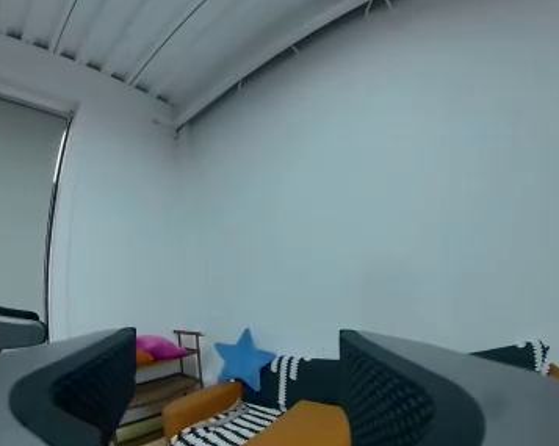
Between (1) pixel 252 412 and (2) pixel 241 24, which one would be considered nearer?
(1) pixel 252 412

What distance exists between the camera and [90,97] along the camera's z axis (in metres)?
1.377

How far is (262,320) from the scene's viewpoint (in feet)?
4.727

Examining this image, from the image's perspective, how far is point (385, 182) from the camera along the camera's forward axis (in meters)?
1.174

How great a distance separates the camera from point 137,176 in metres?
1.679

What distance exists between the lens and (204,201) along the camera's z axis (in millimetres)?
1900

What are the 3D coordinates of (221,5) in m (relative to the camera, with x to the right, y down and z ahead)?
(-0.331, -1.477, 1.218)

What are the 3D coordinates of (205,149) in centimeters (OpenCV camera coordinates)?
(-65.0, -66.9, 199.8)

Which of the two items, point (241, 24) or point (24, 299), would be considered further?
point (241, 24)

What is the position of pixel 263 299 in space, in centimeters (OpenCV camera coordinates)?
(-9.1, 48.6, 146.0)

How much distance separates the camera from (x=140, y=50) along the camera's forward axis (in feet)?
4.546

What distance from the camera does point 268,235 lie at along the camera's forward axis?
151.3cm

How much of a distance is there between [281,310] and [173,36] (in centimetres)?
206.7

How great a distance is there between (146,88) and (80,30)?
0.787 metres

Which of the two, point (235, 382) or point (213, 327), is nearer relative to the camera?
point (235, 382)

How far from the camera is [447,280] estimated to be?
962 millimetres

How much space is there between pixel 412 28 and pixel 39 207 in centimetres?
270.5

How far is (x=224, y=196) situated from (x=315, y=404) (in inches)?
57.67

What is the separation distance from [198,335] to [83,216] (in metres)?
1.159

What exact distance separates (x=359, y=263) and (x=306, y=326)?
45.7 cm

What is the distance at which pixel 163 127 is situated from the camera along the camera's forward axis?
1.983 m
